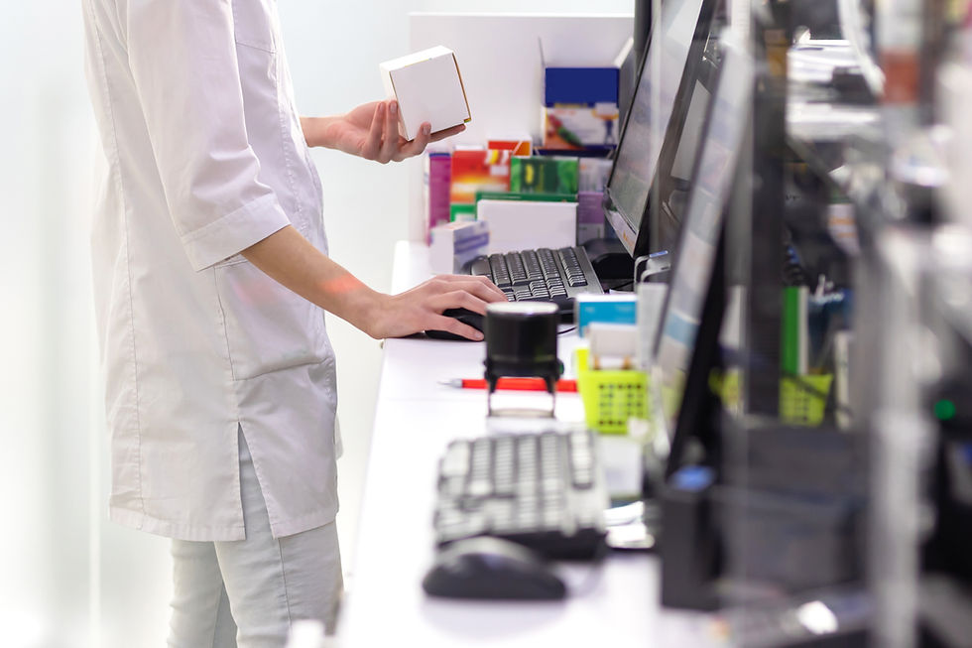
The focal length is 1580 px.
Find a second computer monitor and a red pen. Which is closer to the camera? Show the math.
Second computer monitor: pixel (701, 242), depth ≈ 131.6 cm
Red pen: pixel (513, 384), depth ≈ 175.1 cm
Comparison: 131.6 < 175.1
Answer: second computer monitor
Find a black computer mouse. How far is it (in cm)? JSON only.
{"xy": [492, 572], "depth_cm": 118.9}
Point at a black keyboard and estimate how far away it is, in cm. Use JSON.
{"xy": [525, 491], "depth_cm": 128.1}
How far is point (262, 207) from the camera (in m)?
1.678
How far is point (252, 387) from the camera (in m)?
1.793
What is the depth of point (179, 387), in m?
1.792
